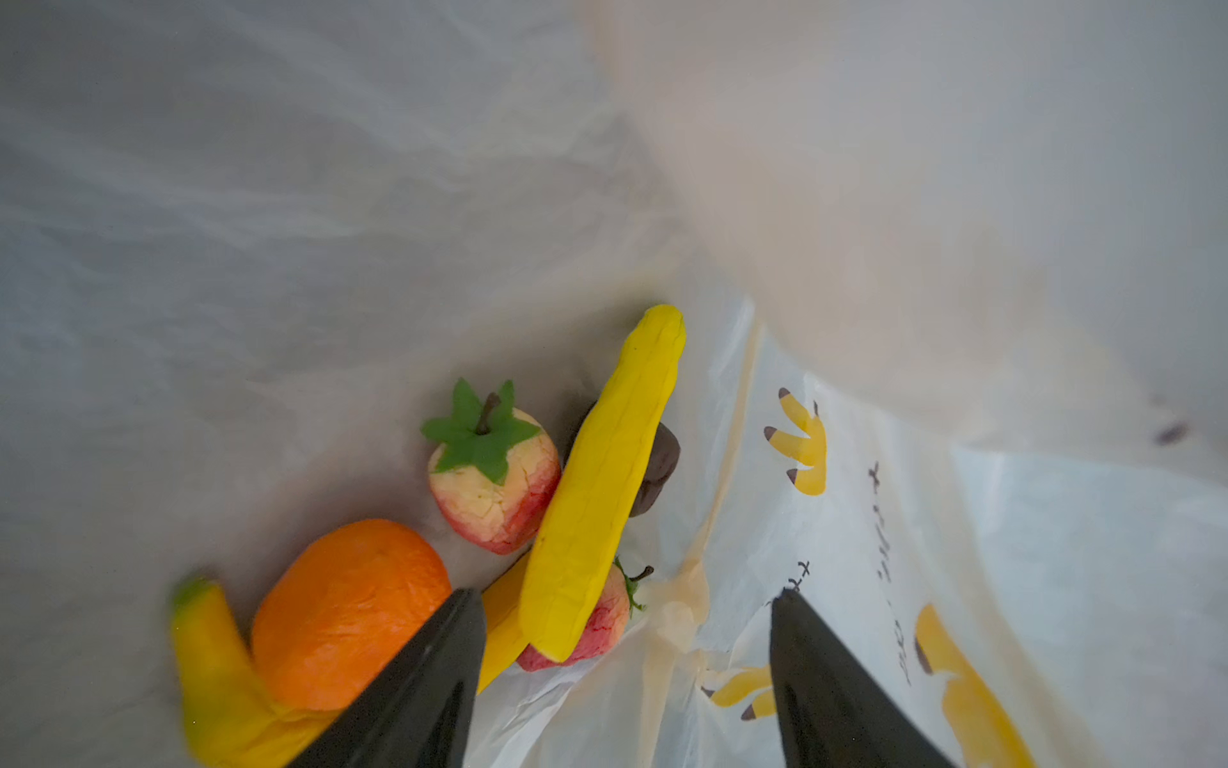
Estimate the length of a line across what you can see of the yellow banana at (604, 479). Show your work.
Real span: about 3.2 cm
Edges: (566, 466), (637, 492)
Span in the image = sqrt((637 - 566)^2 + (492 - 466)^2) = 76 px
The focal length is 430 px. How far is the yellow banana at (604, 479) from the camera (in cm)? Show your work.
Distance = focal length * real span / span in the image = 430 * 3.2 / 76 = 18.1 cm
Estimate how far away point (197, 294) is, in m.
0.12
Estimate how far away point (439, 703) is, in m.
0.07
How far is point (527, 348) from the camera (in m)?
0.21
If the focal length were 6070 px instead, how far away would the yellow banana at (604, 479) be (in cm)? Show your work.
Distance = focal length * real span / span in the image = 6070 * 3.2 / 76 = 255.6 cm
